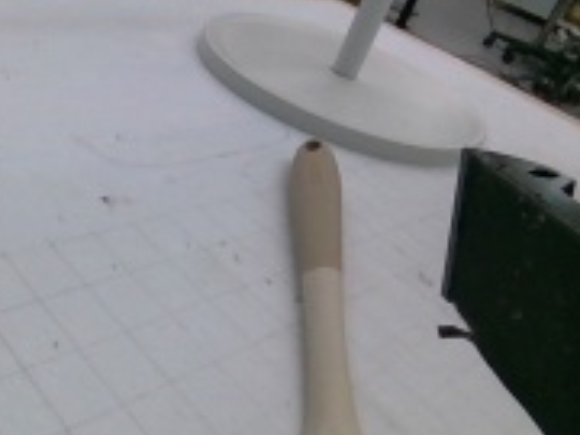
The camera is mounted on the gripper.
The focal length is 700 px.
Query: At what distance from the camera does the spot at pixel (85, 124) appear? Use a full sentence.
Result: From the lens, the spot at pixel (85, 124) is about 33.7 cm away.
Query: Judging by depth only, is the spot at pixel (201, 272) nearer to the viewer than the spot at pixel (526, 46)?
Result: yes
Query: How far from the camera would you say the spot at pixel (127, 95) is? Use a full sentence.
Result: The depth at the spot at pixel (127, 95) is 38.3 cm.
